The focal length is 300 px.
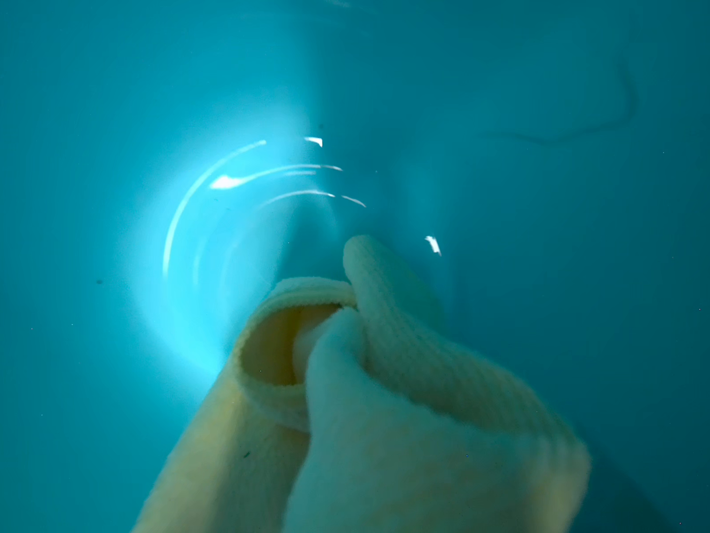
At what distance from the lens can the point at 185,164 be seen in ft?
0.319

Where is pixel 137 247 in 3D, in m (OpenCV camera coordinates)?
(-0.072, -0.006, 0.103)

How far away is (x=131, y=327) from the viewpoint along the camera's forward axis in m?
0.111

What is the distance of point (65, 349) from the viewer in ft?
0.329

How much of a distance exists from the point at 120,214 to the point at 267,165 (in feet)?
0.155

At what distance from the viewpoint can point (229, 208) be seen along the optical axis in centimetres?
11.0

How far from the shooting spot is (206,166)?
100mm

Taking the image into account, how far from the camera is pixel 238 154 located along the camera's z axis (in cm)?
10.1

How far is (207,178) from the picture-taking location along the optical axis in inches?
4.04

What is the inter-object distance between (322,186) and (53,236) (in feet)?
0.268

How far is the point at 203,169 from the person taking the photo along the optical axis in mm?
100

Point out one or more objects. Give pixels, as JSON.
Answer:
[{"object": "cloth", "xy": [385, 392]}]

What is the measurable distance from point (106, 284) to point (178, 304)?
0.022 meters

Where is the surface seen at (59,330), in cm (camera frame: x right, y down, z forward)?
(-9.3, 1.9, 9.8)
